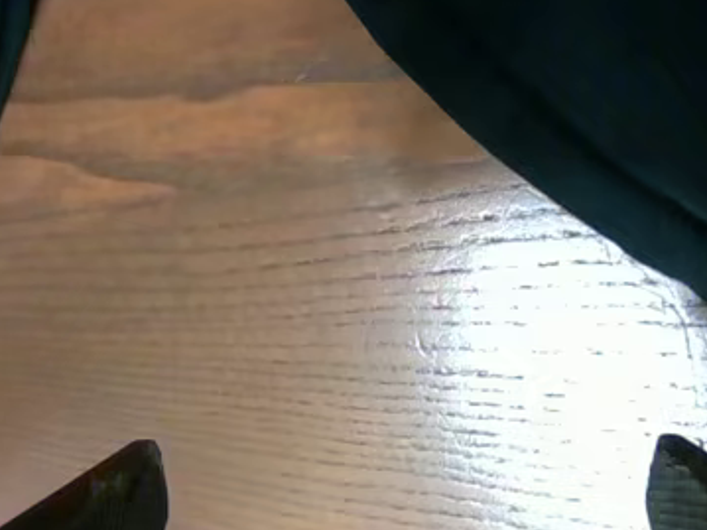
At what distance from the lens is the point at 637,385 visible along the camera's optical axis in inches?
4.59

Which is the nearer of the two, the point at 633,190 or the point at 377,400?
the point at 633,190

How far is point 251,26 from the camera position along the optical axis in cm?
12.7

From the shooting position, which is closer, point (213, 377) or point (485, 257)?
point (485, 257)

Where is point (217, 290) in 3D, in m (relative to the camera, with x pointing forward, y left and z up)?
(0.163, 0.034, -0.006)

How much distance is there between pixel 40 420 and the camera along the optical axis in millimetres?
237

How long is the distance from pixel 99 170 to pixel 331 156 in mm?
70

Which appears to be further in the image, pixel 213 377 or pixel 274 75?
pixel 213 377

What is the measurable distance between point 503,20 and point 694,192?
0.042m

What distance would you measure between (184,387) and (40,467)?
0.106 metres

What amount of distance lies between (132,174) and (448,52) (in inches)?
3.47

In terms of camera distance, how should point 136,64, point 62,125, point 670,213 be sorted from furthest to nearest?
point 62,125, point 136,64, point 670,213

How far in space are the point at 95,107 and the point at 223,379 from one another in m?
0.076

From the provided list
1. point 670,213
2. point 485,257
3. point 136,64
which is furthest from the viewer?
point 136,64

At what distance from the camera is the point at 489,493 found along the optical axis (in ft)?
0.480

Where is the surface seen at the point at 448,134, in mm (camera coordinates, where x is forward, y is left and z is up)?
(115, -17, 24)

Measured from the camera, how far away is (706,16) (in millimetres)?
88

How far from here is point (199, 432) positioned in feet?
0.629

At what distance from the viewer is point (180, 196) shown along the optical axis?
6.14 inches

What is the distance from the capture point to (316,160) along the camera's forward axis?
13.2 centimetres

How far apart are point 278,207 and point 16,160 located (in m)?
0.087

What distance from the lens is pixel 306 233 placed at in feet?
0.463

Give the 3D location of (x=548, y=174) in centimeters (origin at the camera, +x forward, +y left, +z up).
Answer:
(10.9, -3.4, 1.6)
